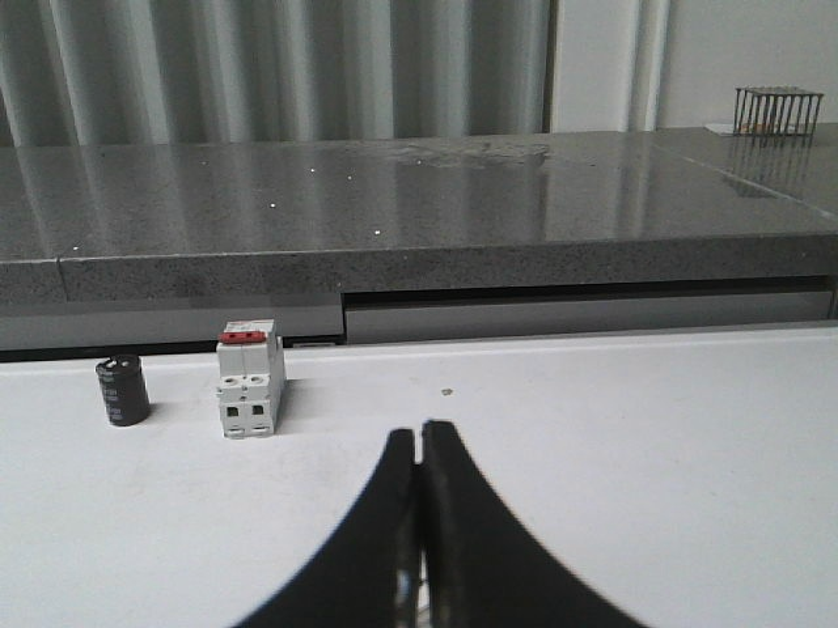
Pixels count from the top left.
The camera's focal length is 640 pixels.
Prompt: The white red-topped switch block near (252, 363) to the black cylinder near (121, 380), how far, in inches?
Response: approx. 3.8 in

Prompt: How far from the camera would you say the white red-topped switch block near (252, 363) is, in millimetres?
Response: approx. 456 mm

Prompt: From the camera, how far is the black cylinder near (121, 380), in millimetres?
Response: approx. 465 mm

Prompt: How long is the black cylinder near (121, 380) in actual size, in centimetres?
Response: approx. 5.2 cm

